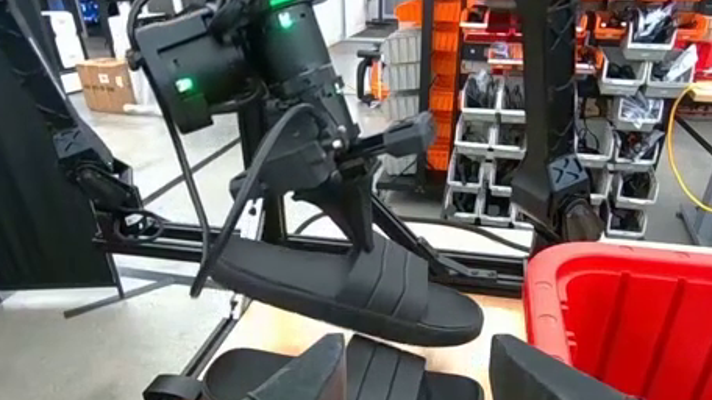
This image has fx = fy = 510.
Please report the left/right offset of the black slide at (342, 288) from the gripper. Roughly is fine. 3cm left.
how far do I still have to push forward to be even with the black slide at (342, 288)
Roughly is fine. 32cm.
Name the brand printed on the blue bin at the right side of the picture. The bin at the right is red, not blue, and no brand can be seen on it.
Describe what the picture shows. A black robot arm holds up a black slide sandal above another one on a light tabletop, with a red bin to the right and shelves of parts bins behind.
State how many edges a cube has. 12 edges
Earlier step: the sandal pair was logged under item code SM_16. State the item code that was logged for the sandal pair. SM_16
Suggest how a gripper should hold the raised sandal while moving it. Grip the strap firmly and move slowly.
